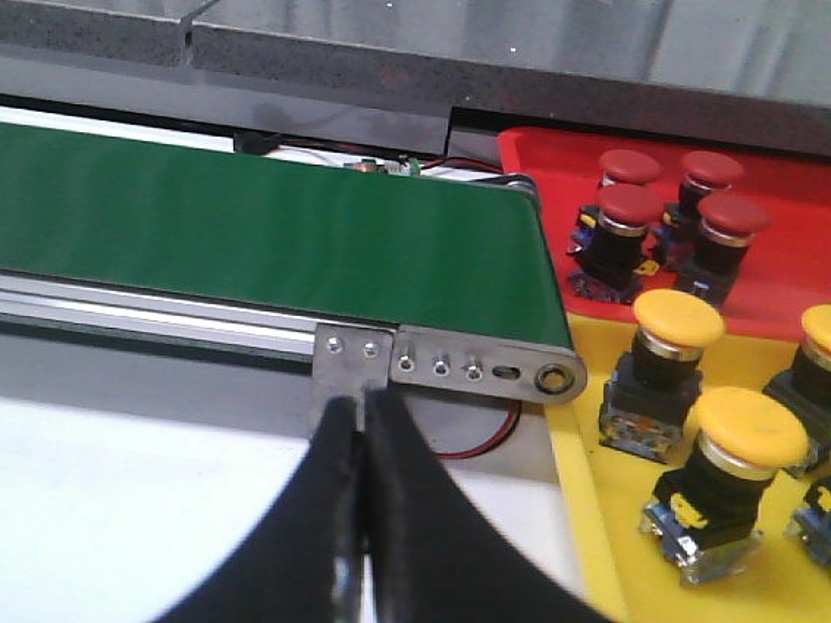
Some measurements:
For the red button seen at (630, 204) to get to the red tray seen at (787, 263), it must be dragged across the image to the right.
Moving the yellow tray seen at (607, 484) over to the red tray seen at (787, 263) requires a horizontal shift in the frame to the right.
If the robot picked up the yellow button seen at (750, 425), it would carry it to the yellow tray seen at (607, 484) by moving it to the left in the frame.
For the yellow button seen at (750, 425) versus the red tray seen at (787, 263) in the camera frame, the vertical direction is down.
Toward the yellow button seen at (750, 425), the red button seen at (630, 204) must move in the image in this vertical direction: down.
the depth move for the red tray seen at (787, 263) to reach the yellow tray seen at (607, 484), relative to the camera, is closer
